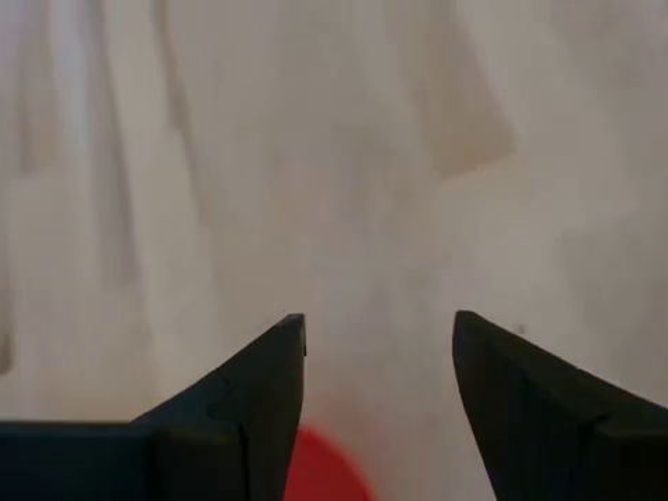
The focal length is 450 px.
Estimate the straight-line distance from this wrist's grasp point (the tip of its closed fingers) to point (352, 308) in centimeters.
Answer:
13.9

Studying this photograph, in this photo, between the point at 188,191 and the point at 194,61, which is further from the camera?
the point at 194,61

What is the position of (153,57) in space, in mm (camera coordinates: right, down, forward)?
(-126, -135, 316)

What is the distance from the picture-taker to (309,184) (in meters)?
0.27

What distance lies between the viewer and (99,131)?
309mm

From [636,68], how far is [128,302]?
32.3 cm

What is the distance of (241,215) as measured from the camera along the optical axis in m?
0.27

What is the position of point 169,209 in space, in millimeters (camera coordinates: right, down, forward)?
(-104, -26, 284)

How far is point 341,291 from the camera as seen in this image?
0.25 meters

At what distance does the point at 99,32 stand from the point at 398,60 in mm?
223

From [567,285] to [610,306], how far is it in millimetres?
22

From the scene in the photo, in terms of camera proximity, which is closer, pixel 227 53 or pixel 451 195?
pixel 451 195

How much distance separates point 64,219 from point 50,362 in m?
0.09

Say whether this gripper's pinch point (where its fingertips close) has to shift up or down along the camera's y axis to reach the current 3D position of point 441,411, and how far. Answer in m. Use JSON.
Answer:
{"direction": "down", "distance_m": 0.062}

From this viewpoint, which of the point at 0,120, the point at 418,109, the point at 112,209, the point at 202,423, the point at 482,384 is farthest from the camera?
the point at 0,120

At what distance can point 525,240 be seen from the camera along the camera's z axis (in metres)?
0.24

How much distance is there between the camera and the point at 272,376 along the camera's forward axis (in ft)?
0.24

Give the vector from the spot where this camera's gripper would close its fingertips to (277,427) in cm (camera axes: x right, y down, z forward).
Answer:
(-1.9, 1.1, -3.3)

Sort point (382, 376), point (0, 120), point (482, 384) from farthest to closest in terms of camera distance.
point (0, 120), point (382, 376), point (482, 384)

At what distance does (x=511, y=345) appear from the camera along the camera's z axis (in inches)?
3.39

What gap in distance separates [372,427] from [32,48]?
36.5cm

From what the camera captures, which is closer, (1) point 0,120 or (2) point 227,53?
(2) point 227,53

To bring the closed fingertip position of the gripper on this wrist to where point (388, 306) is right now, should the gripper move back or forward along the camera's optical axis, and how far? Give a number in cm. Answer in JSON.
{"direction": "forward", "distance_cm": 13.6}

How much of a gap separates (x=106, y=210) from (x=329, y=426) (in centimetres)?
19.6

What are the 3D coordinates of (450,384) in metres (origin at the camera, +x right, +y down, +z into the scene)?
(0.059, 0.068, 0.230)

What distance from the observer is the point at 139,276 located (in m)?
0.28

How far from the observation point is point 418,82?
0.898ft
